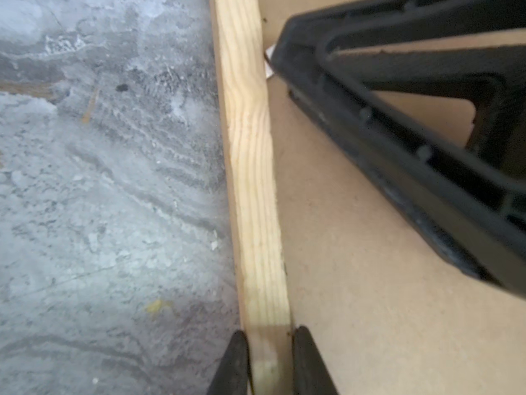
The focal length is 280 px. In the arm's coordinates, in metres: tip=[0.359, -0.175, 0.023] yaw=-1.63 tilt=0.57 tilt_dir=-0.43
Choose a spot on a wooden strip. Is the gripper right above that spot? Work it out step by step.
Wooden strip: pixel (265, 314)
Where the gripper would land: (268, 345)
Offset right in the picture ~ -0.002 m
Offset up in the picture ~ 0.012 m
Picture right, in the arm's axes = (cos(yaw), sin(yaw)) = (cos(-1.63), sin(-1.63)) = (-0.059, -0.998)
Picture up, in the arm's axes = (-sin(yaw), cos(yaw)) = (0.998, -0.059)
Move = offset right * picture right + offset up * picture up = -0.002 * (-0.059, -0.998) + 0.012 * (0.998, -0.059) = (0.012, 0.001) m
Target = tip + move = (0.359, -0.175) + (0.012, 0.001) = (0.371, -0.174) m
Length of the move = sqrt(0.012**2 + 0.001**2) = 0.012 m
Lined up (within 0.02 m)? 0.012 < 0.02, so yes
